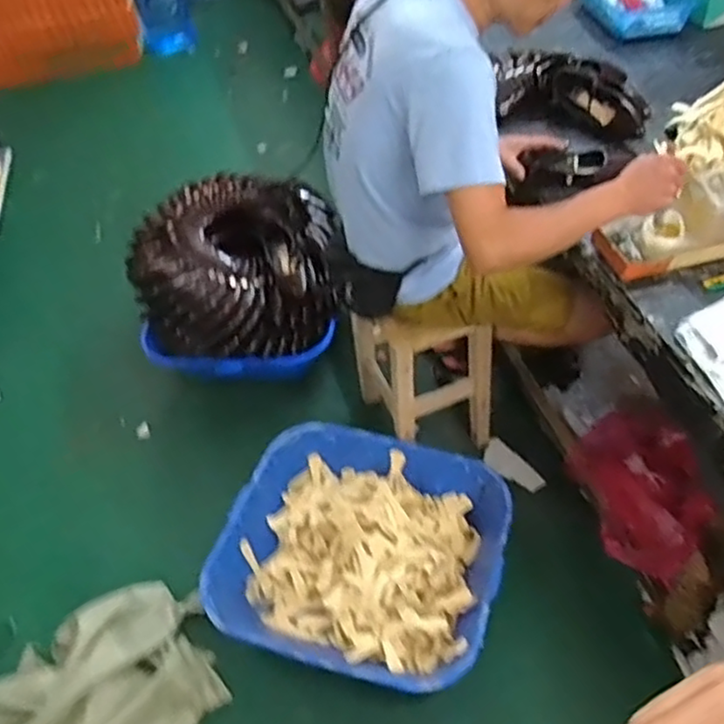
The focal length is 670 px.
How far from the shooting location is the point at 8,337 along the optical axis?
2.29m

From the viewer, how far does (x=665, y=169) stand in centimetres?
101.0

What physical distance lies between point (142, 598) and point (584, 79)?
59.17 inches

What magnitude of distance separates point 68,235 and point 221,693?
182.8cm

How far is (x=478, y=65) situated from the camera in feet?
3.19

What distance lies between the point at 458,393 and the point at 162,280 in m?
0.81

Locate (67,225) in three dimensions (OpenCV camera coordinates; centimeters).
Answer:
(-108.3, -50.5, 264.5)

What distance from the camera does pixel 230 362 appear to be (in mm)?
1844

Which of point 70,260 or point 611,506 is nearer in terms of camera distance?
point 611,506

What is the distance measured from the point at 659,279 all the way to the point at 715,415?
0.971 ft

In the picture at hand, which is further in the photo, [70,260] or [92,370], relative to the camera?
[70,260]

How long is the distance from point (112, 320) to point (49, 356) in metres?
0.21

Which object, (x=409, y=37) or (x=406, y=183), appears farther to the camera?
(x=406, y=183)

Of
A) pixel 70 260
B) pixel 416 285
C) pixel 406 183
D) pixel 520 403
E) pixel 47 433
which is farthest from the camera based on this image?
pixel 70 260

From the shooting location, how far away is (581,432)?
5.221ft

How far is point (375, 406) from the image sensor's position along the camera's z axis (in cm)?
198.6

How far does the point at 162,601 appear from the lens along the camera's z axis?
5.006 ft

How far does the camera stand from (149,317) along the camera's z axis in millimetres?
1882

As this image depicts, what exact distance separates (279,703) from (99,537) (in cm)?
63.2

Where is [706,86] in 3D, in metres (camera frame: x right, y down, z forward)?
(0.789, -0.630, 1.486)

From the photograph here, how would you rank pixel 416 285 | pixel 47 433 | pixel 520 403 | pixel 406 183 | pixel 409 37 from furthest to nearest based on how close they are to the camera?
pixel 47 433, pixel 520 403, pixel 416 285, pixel 406 183, pixel 409 37

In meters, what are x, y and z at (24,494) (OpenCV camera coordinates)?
(-0.870, 0.347, 1.841)

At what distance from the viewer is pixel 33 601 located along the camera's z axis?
1.63 meters
